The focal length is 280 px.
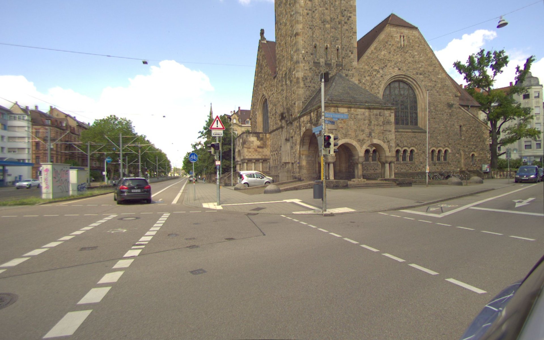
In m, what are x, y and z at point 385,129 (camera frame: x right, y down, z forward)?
(10.12, -3.15, 24.37)

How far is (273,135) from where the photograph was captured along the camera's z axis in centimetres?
3641

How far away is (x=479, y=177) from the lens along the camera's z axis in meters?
29.5

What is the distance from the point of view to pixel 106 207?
45.8ft

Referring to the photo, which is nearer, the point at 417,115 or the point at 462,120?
the point at 417,115

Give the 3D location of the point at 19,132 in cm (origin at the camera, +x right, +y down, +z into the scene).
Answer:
(-6555, -872, 7395)

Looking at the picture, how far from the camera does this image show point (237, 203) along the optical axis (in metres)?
15.2

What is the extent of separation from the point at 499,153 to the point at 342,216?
5895 centimetres

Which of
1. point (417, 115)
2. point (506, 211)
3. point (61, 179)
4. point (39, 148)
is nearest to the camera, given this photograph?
point (506, 211)

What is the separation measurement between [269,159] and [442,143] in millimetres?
21752

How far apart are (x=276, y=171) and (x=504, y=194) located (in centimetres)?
2258

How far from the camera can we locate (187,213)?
459 inches

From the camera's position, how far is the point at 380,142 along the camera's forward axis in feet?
79.8

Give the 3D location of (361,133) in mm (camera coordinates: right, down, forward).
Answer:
(7936, -2722, 23825)

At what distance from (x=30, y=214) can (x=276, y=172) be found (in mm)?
26278

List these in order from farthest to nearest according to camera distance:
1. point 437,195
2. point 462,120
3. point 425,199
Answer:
1. point 462,120
2. point 437,195
3. point 425,199

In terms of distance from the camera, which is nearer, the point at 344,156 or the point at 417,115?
the point at 344,156

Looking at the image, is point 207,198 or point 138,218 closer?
point 138,218

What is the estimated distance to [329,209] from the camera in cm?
1228

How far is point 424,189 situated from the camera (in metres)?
19.9

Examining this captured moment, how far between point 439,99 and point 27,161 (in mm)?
94791

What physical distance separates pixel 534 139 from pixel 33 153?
121556 mm

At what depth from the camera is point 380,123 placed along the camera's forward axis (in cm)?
2437
